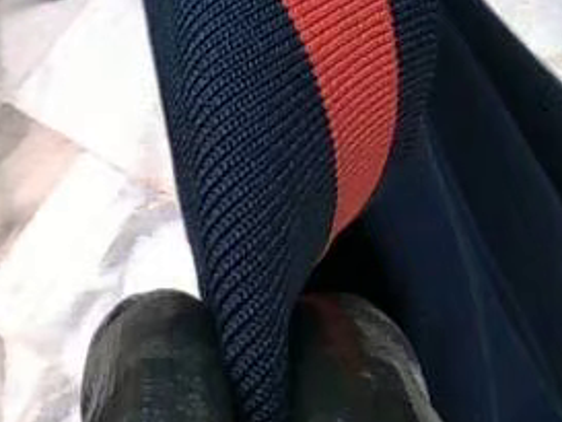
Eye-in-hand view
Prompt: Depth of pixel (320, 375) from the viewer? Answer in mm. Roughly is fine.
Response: Its depth is about 68 millimeters.

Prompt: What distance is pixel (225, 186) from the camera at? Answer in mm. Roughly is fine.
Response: It's about 74 millimeters away.

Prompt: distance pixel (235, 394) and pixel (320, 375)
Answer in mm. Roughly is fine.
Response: ~7 millimeters

